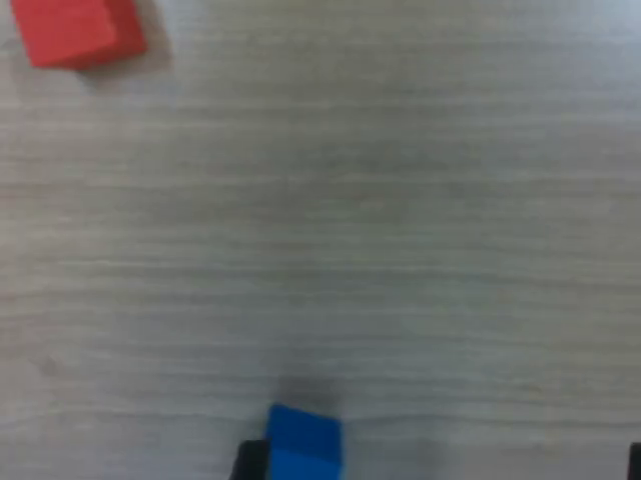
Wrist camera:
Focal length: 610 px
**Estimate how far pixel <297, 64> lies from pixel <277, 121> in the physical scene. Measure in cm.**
approximately 2 centimetres

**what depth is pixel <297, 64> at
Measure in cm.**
approximately 19 centimetres

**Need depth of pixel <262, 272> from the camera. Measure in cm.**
approximately 20 centimetres

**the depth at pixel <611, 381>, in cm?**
approximately 21 centimetres

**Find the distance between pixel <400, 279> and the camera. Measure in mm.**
approximately 202 millimetres

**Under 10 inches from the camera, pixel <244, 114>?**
yes

